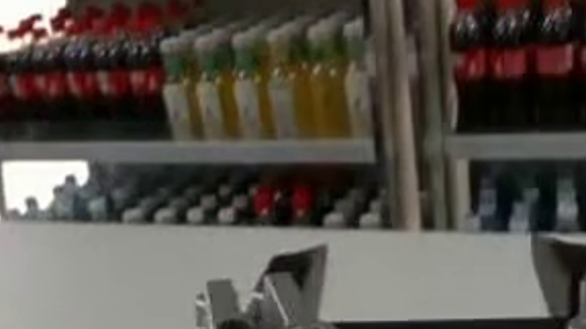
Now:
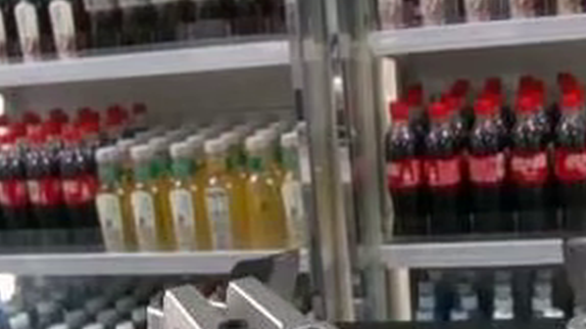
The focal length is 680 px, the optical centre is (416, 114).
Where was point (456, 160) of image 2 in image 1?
[523, 51]
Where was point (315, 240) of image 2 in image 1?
[379, 131]
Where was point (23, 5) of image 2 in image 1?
out of view
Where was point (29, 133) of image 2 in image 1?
[94, 25]
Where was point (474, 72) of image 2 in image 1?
out of view
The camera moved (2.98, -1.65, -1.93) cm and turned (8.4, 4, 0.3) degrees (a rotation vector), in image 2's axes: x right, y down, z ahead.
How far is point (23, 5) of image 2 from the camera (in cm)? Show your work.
Match in image 1: out of view, so can't triangulate
Depth ≈ 125.3 cm
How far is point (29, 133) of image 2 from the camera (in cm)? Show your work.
Match in image 1: (94, 25)
Lens distortion: small
With the camera's turn undone = (94, 25) rotated by (-8.4, -4, -0.3) degrees = (37, 126)
Parallax in x = 37 - 29 = 8 px, too small to triangulate
Depth ≈ 133.5 cm
